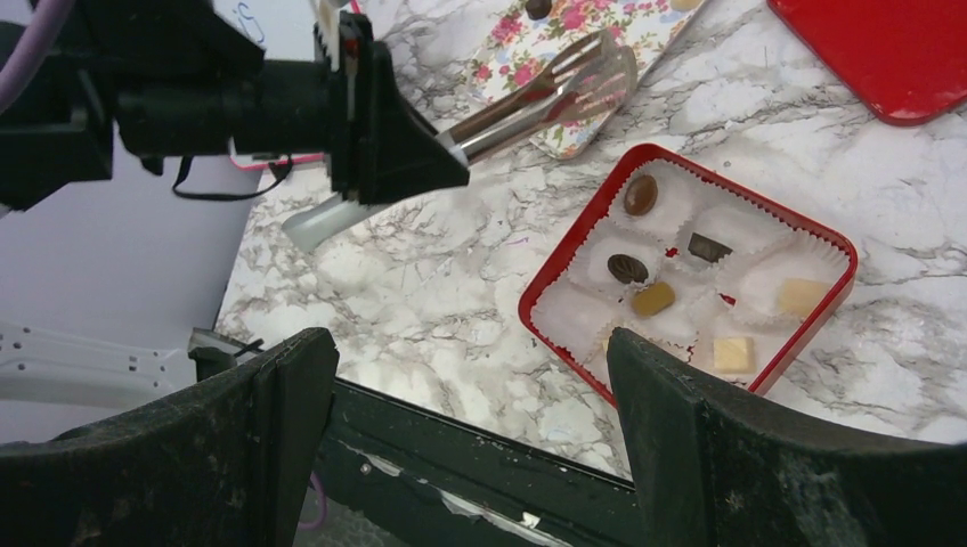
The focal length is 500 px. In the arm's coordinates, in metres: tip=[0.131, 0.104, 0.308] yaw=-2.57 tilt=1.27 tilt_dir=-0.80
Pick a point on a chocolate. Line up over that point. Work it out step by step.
Chocolate: pixel (642, 188)
Going straight down, the gripper lands at: (691, 404)
Offset right in the picture ~ -0.010 m
Offset up in the picture ~ 0.182 m
Picture right, in the arm's axes = (cos(yaw), sin(yaw)) = (cos(-2.57), sin(-2.57)) = (-0.841, -0.541)
Picture up, in the arm's axes = (-sin(yaw), cos(yaw)) = (0.541, -0.841)
Move = offset right * picture right + offset up * picture up = -0.010 * (-0.841, -0.541) + 0.182 * (0.541, -0.841) = (0.107, -0.148) m
Goal = tip + move = (0.131, 0.104) + (0.107, -0.148) = (0.238, -0.044) m
Distance to move = sqrt(0.107**2 + (-0.148)**2) = 0.183 m
Lined up before moving (within 0.02 m)? 0.183 >= 0.02, so no
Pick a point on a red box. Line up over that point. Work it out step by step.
Red box: pixel (645, 153)
Going straight down, the gripper lands at: (691, 404)
Offset right in the picture ~ 0.001 m
Offset up in the picture ~ 0.201 m
Picture right, in the arm's axes = (cos(yaw), sin(yaw)) = (cos(-2.57), sin(-2.57)) = (-0.841, -0.541)
Picture up, in the arm's axes = (-sin(yaw), cos(yaw)) = (0.541, -0.841)
Move = offset right * picture right + offset up * picture up = 0.001 * (-0.841, -0.541) + 0.201 * (0.541, -0.841) = (0.108, -0.170) m
Goal = tip + move = (0.131, 0.104) + (0.108, -0.170) = (0.239, -0.066) m
Distance to move = sqrt(0.108**2 + (-0.170)**2) = 0.201 m
Lined up before moving (within 0.02 m)? 0.201 >= 0.02, so no
